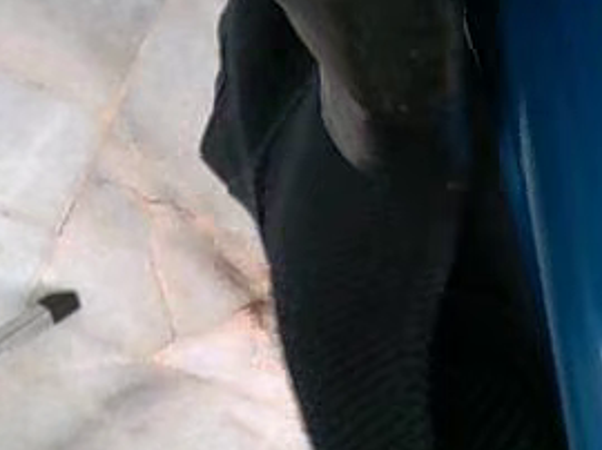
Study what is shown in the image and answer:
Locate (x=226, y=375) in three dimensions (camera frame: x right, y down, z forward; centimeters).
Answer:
(-7.9, 16.7, 98.9)

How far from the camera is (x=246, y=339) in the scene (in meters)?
0.964

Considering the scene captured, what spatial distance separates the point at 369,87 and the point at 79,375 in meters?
0.967

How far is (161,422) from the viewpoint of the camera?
1.024 meters

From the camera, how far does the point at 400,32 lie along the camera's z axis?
0.069 metres

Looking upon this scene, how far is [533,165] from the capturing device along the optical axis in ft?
0.208

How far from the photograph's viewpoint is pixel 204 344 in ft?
3.172

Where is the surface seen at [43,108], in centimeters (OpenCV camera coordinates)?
(-23.1, -10.6, 84.0)

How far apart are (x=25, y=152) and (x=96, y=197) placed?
75 millimetres

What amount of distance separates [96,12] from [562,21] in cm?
77.5

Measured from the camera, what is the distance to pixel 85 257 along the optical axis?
3.009 feet

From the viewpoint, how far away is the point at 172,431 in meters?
1.032

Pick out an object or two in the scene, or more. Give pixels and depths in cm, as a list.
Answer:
- blue bar (585,250): 6.2 cm

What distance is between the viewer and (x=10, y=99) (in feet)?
2.748
